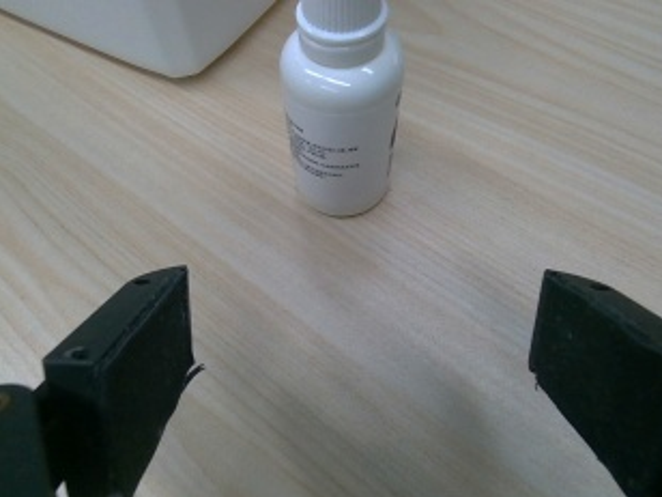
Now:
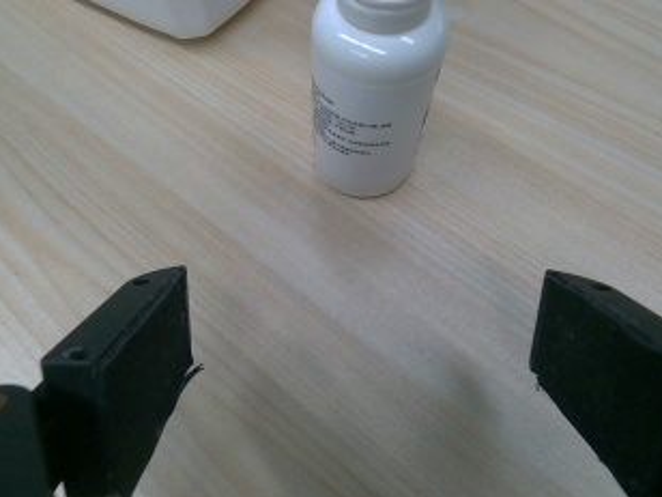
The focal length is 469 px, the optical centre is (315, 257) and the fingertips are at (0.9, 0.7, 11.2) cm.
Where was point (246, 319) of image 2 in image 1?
[232, 333]
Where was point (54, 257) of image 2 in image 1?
[57, 281]
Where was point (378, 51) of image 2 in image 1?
[341, 83]
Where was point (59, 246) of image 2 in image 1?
[61, 271]
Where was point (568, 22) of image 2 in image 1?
[535, 45]
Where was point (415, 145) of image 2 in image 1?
[387, 165]
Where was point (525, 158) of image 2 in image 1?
[496, 173]
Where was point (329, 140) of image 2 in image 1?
[305, 165]
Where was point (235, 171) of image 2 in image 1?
[223, 196]
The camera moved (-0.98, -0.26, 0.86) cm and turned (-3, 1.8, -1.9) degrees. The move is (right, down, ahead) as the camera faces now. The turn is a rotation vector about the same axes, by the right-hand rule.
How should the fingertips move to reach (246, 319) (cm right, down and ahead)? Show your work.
Same point in image 1: (232, 333)
Lens distortion: small
Without the rotation = (232, 333) rotated by (3, -1.8, 1.9) degrees = (215, 305)
Shift in x = 215 − 246 = -31 px
Pixels from centre = 215 − 315 = -100 px
Depth = (focal length × move right − pixels from centre × move ahead) / shift = (469 × (-0.98) − (-100) × 0.86) / (-31) = (-459.62 − (-86)) / (-31) = -373.62 / (-31) = 12.1 cm
Right of the camera = (x − centre x) × depth / focal length = (246 − 315) × 12.1 / 469 = -1.8 cm
Down from the camera = (y − centre y) × depth / focal length = (319 − 257) × 12.1 / 469 = 1.6 cm
From the fingertips = (right, down, depth) − fingertips = (-1.8, 1.6, 12.1) − (0.9, 0.7, 11.2) = (-2.7, 0.9, 0.9) cm
Would closing now pinch that exact spot? maybe
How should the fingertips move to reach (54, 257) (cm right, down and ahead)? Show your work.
Same point in image 1: (57, 281)
Lens distortion: small
Without the rotation = (57, 281) rotated by (3, -1.8, 1.9) degrees = (37, 248)
Shift in x = 37 − 54 = -17 px
Pixels from centre = 37 − 315 = -278 px
Depth = (focal length × move right − pixels from centre × move ahead) / shift = (469 × (-0.98) − (-278) × 0.86) / (-17) = (-459.62 − (-239.08)) / (-17) = -220.54 / (-17) = 13.0 cm
Right of the camera = (x − centre x) × depth / focal length = (54 − 315) × 13.0 / 469 = -7.2 cm
Down from the camera = (y − centre y) × depth / focal length = (257 − 257) × 13.0 / 469 = 0.0 cm
From the fingertips = (right, down, depth) − fingertips = (-7.2, 0.0, 13.0) − (0.9, 0.7, 11.2) = (-8.1, -0.7, 1.8) cm
Would closing now pinch that exact spot? no
